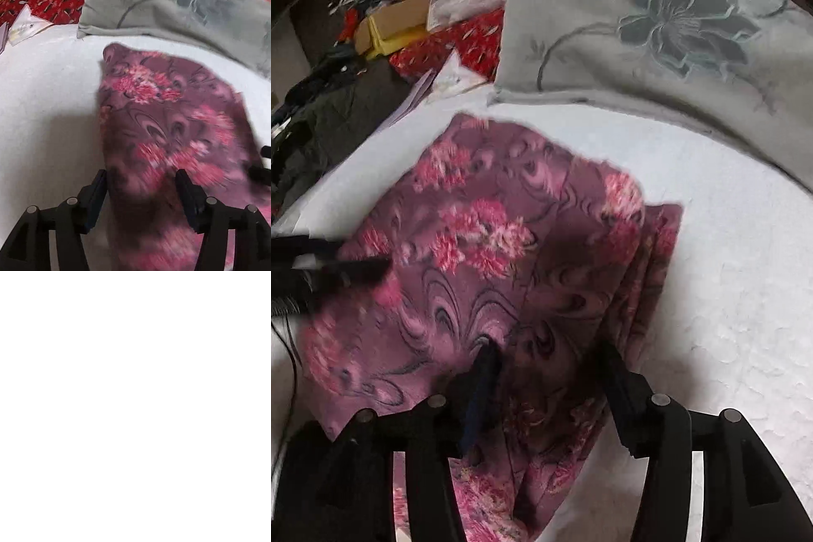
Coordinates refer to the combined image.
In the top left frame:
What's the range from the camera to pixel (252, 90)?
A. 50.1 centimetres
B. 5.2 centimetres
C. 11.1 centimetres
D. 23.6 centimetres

D

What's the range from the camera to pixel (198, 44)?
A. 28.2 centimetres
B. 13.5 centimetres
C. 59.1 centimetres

A

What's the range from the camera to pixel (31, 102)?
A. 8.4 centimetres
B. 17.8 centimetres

B

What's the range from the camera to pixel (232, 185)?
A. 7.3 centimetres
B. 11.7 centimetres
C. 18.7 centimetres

B

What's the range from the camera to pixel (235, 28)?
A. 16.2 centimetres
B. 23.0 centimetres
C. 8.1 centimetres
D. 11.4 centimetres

B

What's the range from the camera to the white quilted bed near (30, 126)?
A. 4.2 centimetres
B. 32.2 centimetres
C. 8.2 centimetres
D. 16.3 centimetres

D

